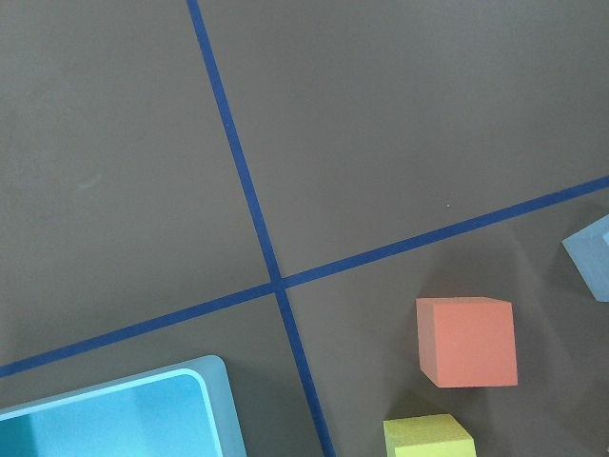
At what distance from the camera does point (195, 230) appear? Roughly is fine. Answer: 16 inches
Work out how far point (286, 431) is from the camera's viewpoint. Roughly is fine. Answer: 15 inches
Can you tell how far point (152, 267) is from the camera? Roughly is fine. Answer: 16 inches
